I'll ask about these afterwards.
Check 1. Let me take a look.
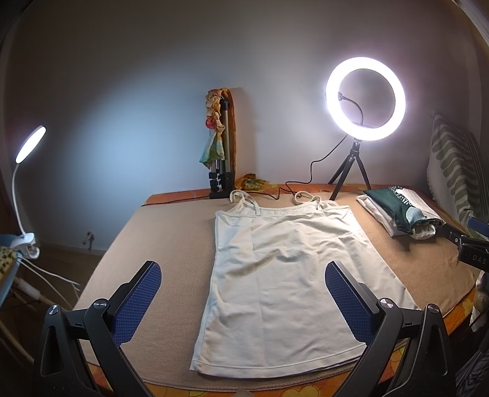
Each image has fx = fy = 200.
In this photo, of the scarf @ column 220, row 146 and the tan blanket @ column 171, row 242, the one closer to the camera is the tan blanket.
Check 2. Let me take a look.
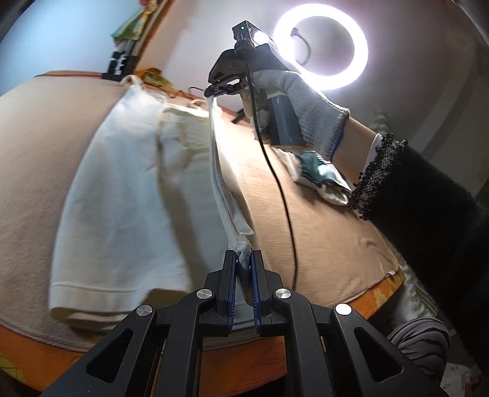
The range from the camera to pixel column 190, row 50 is 41.9 cm.
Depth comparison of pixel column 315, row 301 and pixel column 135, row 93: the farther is pixel column 135, row 93.
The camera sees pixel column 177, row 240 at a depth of 15.7 cm.
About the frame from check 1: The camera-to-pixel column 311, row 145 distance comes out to 62.7 cm.
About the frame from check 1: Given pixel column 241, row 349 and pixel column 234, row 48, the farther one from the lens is pixel column 234, row 48.
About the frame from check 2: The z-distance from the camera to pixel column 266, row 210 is 28.0 cm.
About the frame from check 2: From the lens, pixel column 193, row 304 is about 6.7 cm away.
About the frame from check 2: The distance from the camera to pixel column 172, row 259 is 14.1 cm.
